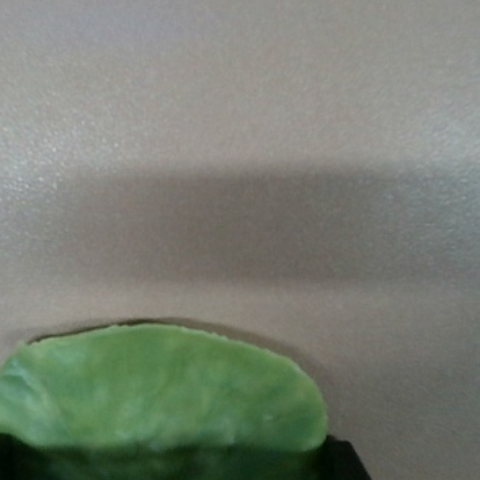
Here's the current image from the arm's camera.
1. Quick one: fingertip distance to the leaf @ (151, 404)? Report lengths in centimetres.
3.6 cm.
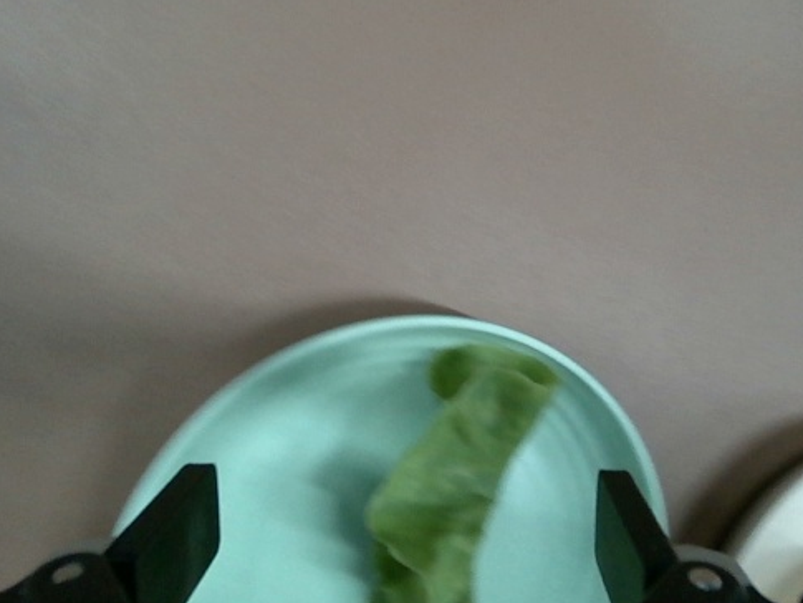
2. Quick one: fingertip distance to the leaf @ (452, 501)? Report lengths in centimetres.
6.7 cm.
